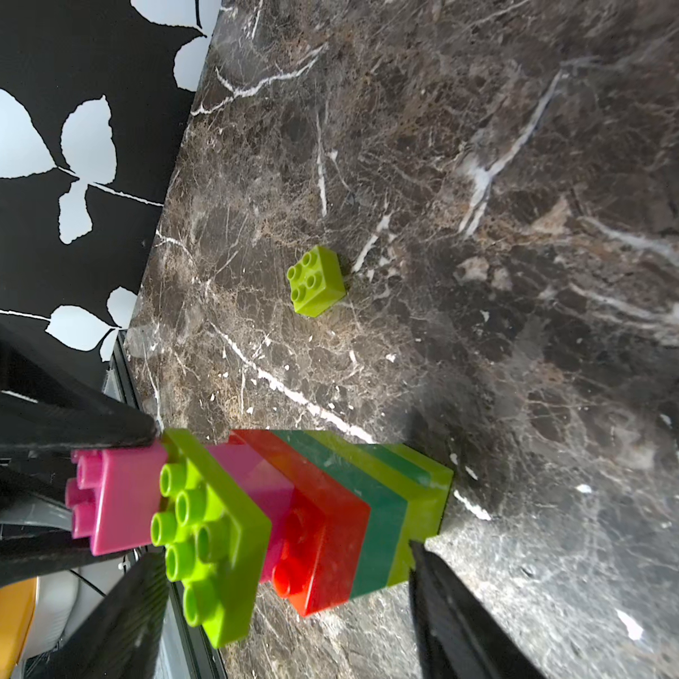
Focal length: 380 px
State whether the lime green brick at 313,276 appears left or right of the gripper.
right
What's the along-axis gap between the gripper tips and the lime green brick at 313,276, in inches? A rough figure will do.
7 inches
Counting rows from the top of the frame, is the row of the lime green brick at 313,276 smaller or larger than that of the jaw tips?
smaller
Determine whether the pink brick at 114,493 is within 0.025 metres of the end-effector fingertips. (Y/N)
N
